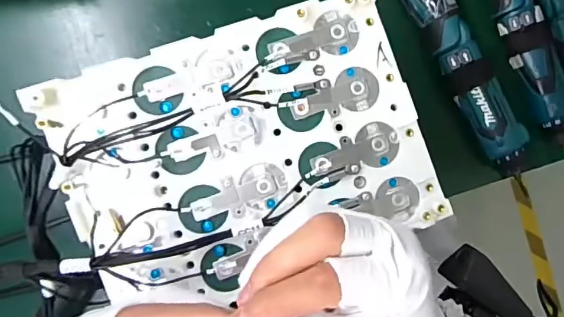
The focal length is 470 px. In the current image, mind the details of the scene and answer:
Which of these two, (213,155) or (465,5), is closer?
(213,155)

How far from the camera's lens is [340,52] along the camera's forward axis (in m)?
0.332

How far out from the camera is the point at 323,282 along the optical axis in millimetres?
209

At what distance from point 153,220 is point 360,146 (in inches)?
5.81

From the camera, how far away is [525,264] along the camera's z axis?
3.777ft

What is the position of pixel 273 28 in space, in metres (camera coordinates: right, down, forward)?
(-0.004, -0.090, 0.331)

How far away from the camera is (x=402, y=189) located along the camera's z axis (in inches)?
13.03

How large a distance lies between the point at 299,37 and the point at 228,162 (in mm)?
99

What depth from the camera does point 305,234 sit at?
0.713 feet

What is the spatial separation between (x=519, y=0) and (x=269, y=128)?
29.7 cm

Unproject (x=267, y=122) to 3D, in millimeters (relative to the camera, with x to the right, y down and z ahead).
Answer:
(-8, -25, 335)

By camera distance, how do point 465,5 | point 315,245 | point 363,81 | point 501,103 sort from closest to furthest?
point 315,245, point 363,81, point 501,103, point 465,5

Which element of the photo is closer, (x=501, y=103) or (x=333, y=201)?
(x=333, y=201)

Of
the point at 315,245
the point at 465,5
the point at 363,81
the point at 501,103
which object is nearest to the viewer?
the point at 315,245

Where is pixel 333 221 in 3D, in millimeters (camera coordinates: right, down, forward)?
(24, 29, 217)

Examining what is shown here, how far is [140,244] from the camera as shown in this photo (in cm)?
33.6

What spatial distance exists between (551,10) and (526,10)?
0.027 metres

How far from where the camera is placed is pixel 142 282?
33.6cm

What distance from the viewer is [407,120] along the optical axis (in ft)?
1.077

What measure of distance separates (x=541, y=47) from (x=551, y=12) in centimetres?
4.1

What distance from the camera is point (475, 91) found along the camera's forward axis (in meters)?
0.428

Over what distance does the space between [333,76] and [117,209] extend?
0.167 metres

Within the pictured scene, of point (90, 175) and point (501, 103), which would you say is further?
point (501, 103)
